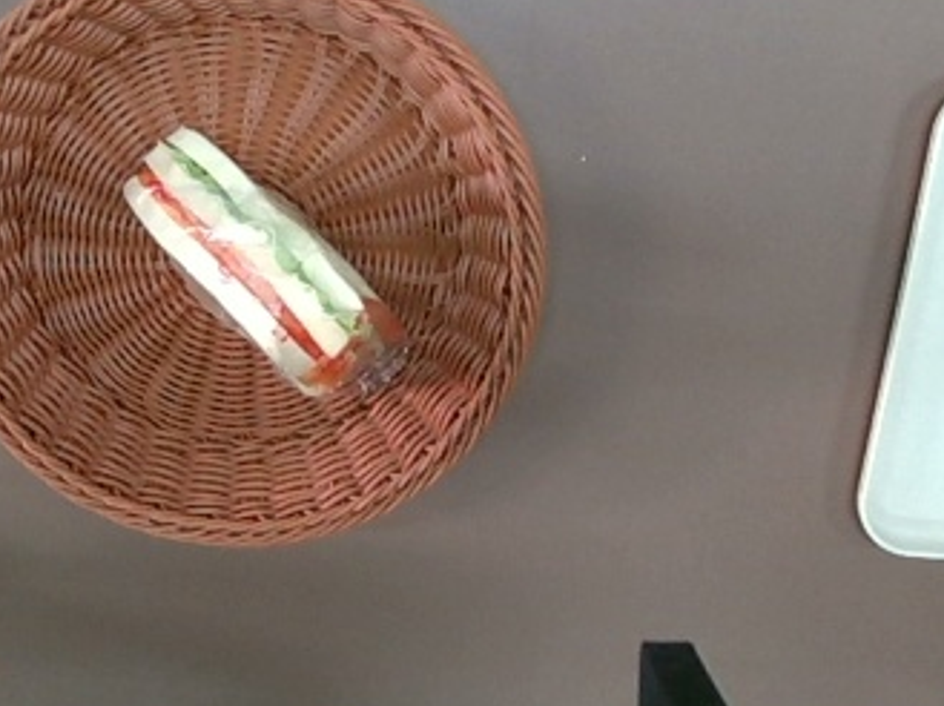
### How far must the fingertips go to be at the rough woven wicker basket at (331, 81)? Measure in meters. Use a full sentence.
The rough woven wicker basket is located 0.402 m from the end effector's fingertips.

